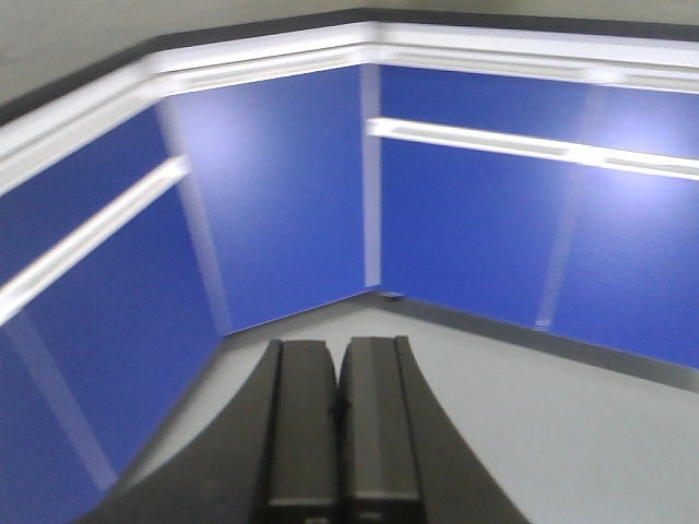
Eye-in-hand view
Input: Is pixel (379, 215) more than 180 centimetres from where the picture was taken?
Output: No
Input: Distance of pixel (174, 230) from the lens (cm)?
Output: 99.3 centimetres
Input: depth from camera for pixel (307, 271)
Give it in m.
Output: 1.233 metres
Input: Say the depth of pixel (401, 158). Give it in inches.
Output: 42.1 inches
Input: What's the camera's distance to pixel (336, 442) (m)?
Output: 0.087 metres
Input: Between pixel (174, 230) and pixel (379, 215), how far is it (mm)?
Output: 427 millimetres
